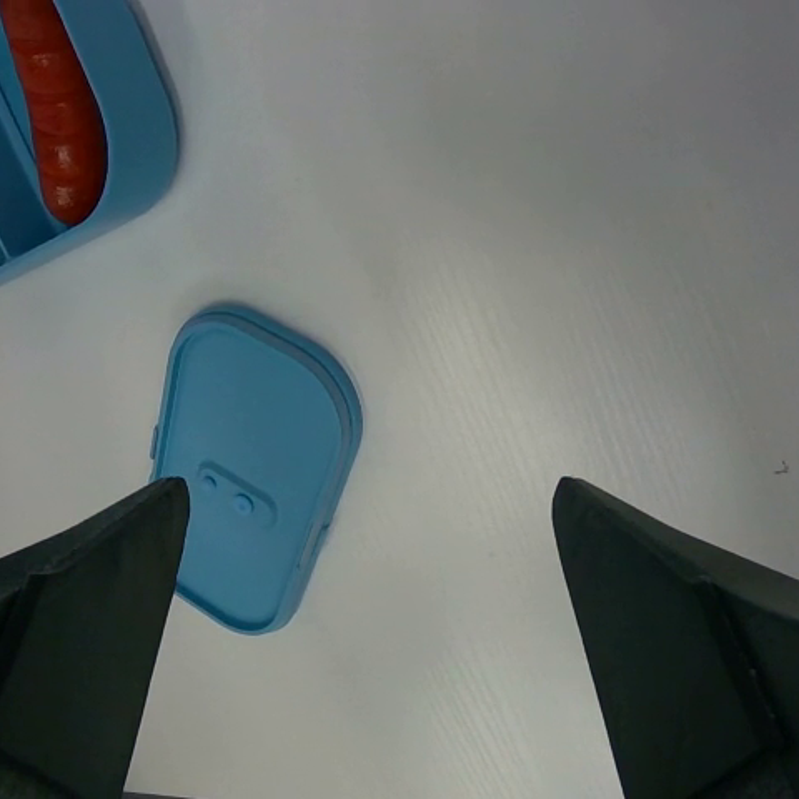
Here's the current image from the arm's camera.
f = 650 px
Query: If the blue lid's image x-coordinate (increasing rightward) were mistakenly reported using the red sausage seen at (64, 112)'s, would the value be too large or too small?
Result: too small
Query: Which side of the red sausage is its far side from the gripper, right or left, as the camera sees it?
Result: left
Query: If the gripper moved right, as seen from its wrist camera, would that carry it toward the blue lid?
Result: no
